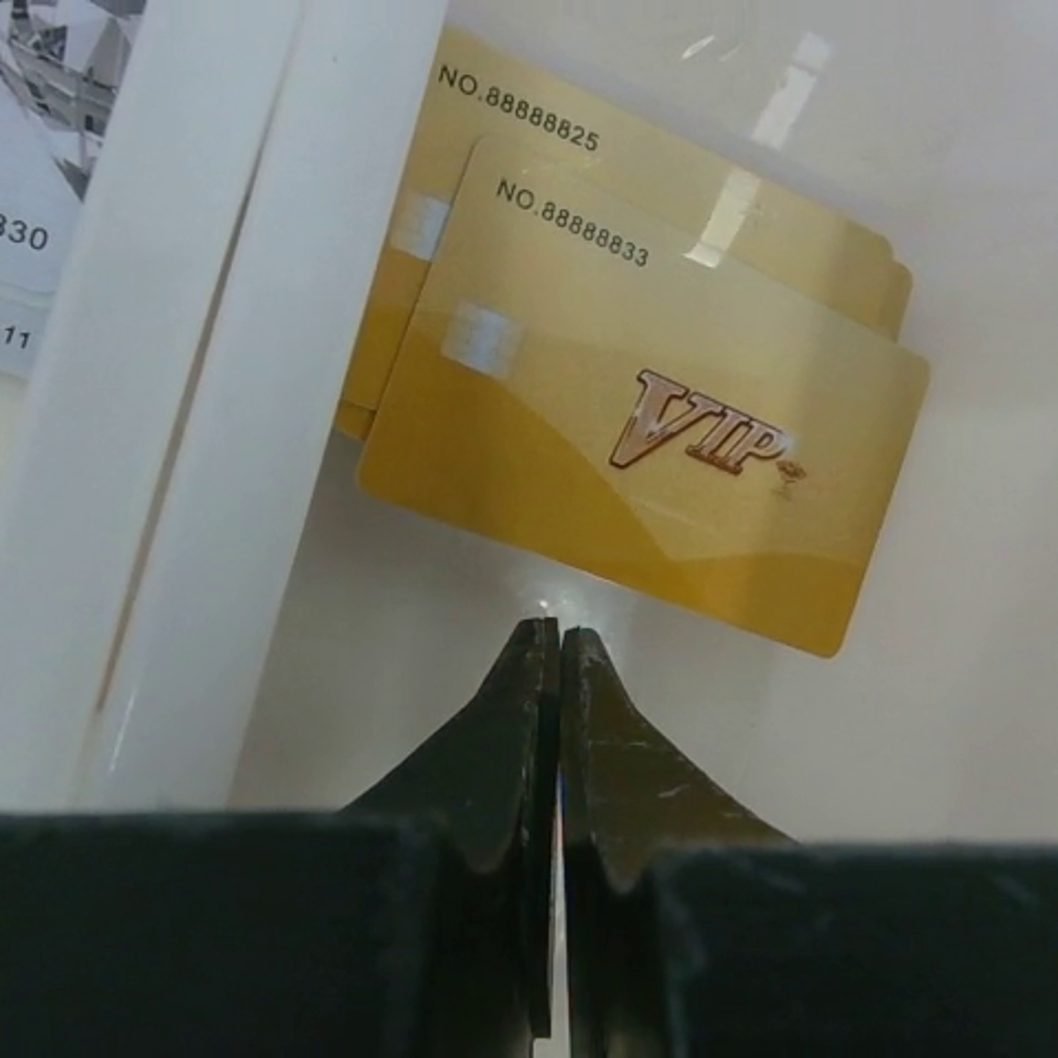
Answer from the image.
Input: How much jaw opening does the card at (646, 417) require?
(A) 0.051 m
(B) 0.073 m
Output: A
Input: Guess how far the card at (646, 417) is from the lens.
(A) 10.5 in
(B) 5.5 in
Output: B
